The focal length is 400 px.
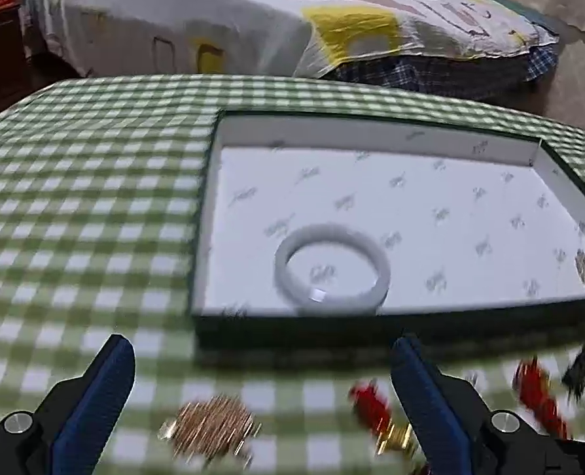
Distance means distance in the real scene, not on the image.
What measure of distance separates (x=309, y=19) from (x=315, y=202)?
0.36 m

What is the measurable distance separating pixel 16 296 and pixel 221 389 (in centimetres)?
14.0

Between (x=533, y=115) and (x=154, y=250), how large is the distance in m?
0.61

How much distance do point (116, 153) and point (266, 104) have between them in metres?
0.20

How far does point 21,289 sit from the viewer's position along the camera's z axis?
206mm

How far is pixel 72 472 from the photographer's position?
0.06 metres

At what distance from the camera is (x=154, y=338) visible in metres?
0.20

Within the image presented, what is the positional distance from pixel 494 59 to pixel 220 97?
90.1cm

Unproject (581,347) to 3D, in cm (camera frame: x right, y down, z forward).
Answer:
(19.2, 7.1, 20.9)

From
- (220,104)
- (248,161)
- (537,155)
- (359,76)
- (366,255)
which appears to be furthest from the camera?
(359,76)

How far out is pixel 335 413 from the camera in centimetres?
17.6

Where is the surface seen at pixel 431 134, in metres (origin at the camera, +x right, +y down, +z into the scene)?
(0.129, -0.094, 0.349)

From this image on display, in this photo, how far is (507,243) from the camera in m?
0.28

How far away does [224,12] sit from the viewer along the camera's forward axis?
61.3 centimetres

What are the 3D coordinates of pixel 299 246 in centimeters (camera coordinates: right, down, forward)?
(0.4, 0.6, 25.2)

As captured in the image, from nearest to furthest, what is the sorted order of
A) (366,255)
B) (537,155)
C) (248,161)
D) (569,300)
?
1. (569,300)
2. (366,255)
3. (248,161)
4. (537,155)

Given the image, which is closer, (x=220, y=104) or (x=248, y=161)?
(x=248, y=161)

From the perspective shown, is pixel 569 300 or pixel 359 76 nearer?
pixel 569 300

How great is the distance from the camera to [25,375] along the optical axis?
0.17 metres

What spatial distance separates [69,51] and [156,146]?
1.40 metres

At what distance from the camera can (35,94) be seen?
47.7 centimetres

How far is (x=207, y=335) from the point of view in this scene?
0.600 feet

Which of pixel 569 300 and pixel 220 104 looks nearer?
pixel 569 300
